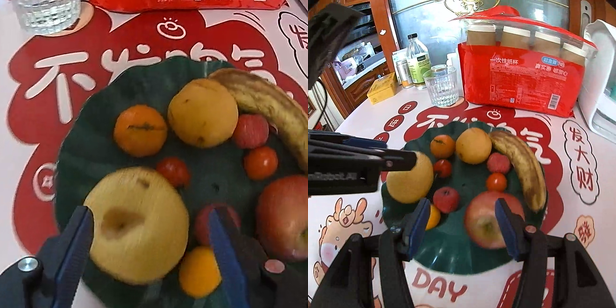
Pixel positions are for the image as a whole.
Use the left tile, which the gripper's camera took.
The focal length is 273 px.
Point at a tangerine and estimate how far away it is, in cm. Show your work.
Position in the image: (141, 130)
Edges: (117, 118), (164, 143)
Apparent size = √((164 − 117)² + (143 − 118)²) = 53 px
Actual size ≈ 4.0 cm
Depth = focal length × actual size ÷ apparent size = 273 × 4.0 ÷ 53 = 20.6 cm
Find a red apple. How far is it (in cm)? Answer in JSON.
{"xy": [293, 217], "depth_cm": 16.5}
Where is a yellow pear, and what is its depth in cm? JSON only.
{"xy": [138, 226], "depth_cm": 14.9}
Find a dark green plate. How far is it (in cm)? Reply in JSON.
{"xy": [101, 102], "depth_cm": 21.6}
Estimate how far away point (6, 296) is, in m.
0.061
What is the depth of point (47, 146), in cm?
22.3
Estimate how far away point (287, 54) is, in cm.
31.1
